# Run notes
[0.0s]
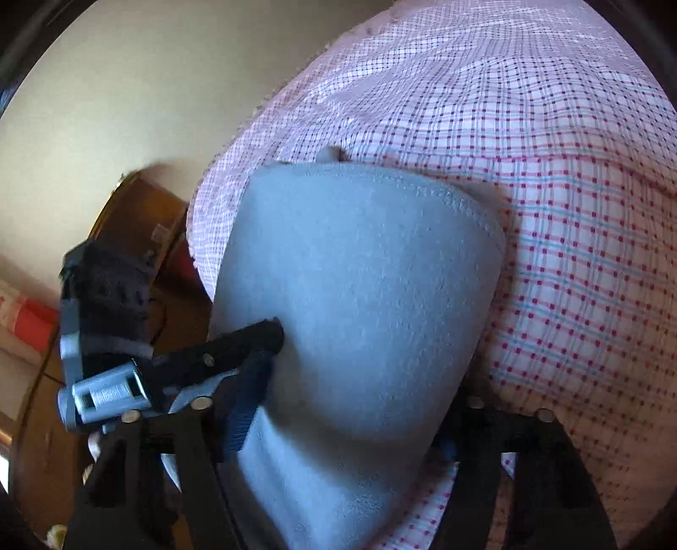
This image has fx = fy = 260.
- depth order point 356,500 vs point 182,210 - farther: point 182,210
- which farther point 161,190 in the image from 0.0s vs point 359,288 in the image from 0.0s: point 161,190 in the image from 0.0s
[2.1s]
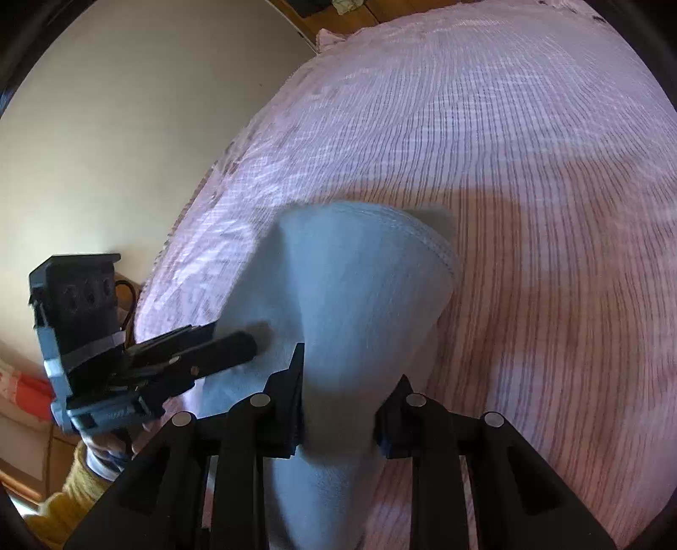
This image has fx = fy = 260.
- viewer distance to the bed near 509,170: 5 inches
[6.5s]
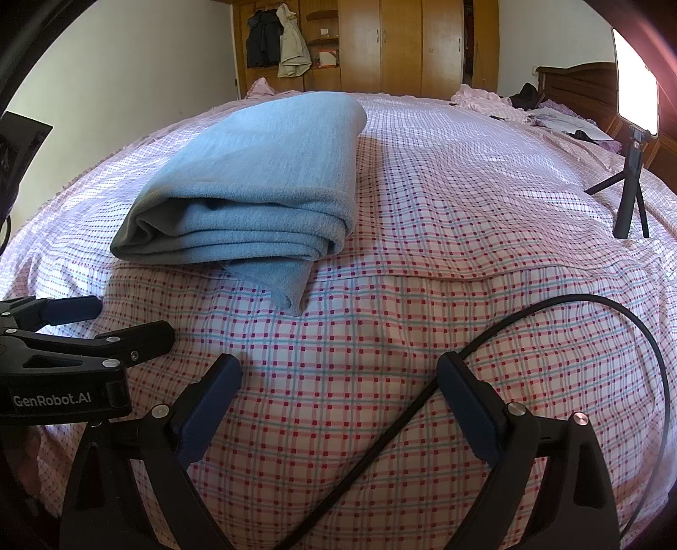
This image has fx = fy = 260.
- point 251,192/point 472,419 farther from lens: point 251,192
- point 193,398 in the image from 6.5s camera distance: 3 inches
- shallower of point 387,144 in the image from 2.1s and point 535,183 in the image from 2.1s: point 535,183 in the image from 2.1s
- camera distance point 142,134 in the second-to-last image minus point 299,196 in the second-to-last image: 37 inches
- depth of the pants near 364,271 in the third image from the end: 3 inches
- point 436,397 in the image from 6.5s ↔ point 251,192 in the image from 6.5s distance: 5 inches
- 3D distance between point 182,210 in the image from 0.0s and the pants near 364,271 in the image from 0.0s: 59 inches
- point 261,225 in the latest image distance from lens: 4 inches
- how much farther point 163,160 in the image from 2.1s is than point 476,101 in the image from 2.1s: 47 inches
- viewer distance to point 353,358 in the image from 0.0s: 3 inches
